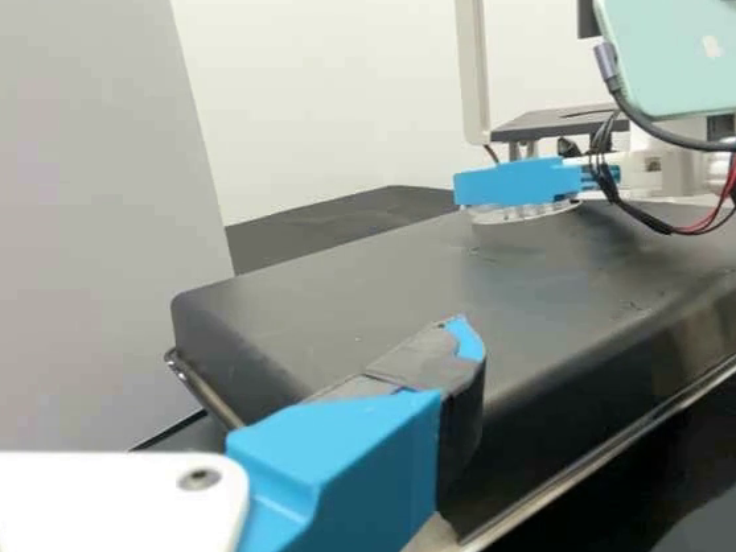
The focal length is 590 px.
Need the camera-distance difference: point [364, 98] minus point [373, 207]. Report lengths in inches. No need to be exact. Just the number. 7
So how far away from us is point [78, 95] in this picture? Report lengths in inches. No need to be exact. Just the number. 15
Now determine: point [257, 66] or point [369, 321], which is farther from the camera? point [257, 66]
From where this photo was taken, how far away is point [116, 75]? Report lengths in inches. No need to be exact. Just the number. 16
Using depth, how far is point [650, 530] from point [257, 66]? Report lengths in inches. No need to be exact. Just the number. 44
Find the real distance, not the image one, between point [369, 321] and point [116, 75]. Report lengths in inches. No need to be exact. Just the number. 10
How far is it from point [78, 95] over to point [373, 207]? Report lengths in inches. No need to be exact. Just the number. 32
